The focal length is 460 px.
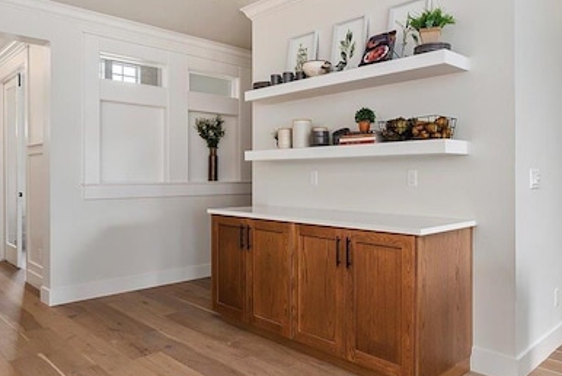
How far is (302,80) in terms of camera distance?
3.33 meters

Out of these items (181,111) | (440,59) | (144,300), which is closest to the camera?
(440,59)

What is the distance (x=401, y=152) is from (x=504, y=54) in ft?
2.57

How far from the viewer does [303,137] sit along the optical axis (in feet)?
11.3

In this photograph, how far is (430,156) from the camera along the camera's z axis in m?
2.85

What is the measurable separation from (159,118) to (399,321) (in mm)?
3571

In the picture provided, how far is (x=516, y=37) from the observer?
2.50 m

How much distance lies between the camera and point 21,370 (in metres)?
2.82

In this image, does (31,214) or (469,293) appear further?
(31,214)

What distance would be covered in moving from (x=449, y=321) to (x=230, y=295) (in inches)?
65.0

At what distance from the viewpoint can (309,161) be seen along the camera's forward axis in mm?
3649

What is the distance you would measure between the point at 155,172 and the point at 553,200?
12.4ft

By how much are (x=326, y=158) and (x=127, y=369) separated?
1.85 metres

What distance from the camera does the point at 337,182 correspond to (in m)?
3.44

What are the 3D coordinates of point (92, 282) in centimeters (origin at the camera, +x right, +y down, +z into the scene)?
(-179, 90, 451)

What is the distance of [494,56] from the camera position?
2.59 m

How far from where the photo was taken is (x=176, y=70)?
5.10 meters

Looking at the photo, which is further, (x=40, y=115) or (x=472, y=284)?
(x=40, y=115)

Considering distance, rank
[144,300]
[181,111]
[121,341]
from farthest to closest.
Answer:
[181,111] → [144,300] → [121,341]

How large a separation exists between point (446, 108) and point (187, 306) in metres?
2.73

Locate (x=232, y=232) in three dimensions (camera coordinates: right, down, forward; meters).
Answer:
(-0.36, 0.33, 3.50)

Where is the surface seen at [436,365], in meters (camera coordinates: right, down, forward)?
(0.82, 0.94, 2.40)
